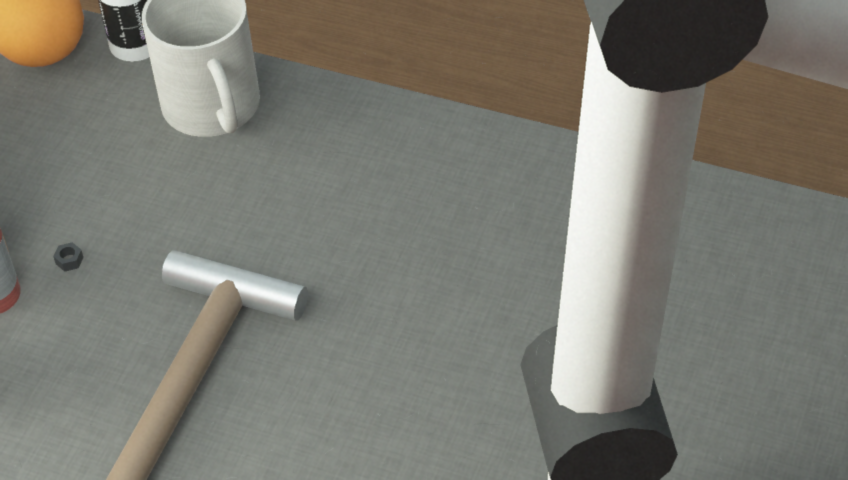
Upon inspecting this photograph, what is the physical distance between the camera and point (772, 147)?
7.816 feet

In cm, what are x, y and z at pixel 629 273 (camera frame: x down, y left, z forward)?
(1.8, -10.9, 100.1)

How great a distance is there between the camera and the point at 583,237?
3.267 ft

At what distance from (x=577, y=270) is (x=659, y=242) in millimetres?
53

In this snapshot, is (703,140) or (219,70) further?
(703,140)

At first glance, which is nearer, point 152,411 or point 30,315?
point 152,411

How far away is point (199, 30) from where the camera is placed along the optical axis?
1.570 metres

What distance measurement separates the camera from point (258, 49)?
2534 millimetres

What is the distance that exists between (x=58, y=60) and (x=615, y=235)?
0.755 m

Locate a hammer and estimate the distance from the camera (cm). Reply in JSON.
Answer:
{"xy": [200, 346], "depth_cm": 138.7}

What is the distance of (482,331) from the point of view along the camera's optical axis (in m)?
1.415

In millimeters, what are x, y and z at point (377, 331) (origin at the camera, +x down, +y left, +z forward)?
(69, 35, 1419)

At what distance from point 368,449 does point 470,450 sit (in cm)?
7.3

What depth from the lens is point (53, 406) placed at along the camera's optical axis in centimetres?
138.8

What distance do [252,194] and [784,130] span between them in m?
1.075

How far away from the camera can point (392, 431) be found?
1361 millimetres

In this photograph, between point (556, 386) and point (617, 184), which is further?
point (556, 386)

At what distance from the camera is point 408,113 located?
156.1 centimetres
